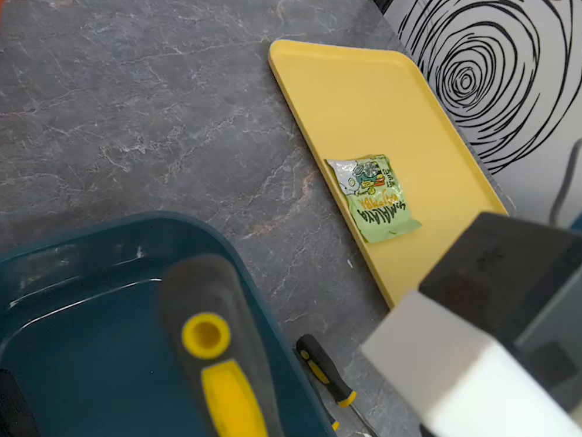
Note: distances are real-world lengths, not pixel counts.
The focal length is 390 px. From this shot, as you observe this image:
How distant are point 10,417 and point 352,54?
0.537 metres

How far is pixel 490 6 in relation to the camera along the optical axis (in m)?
0.649

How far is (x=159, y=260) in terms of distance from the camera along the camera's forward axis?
275mm

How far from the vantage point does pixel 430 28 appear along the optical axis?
2.372ft

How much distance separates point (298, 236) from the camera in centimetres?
38.1

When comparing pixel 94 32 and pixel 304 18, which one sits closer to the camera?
pixel 94 32

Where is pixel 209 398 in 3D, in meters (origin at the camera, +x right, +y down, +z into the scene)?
(-0.016, 0.034, 0.075)

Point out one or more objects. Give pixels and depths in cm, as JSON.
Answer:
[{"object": "counter", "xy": [22, 122], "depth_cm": 31.2}, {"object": "held file", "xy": [236, 399], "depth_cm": 7.6}]

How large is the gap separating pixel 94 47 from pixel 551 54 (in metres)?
0.594

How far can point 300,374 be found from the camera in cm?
23.6

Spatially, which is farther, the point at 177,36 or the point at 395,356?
the point at 177,36

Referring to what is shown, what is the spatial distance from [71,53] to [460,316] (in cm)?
40.4

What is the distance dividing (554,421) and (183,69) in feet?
1.405

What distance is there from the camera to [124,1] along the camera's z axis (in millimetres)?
436

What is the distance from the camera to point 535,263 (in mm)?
79

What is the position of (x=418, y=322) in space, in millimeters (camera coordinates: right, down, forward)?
(28, 22, 86)

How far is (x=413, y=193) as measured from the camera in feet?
1.606

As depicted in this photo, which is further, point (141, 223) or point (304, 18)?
point (304, 18)
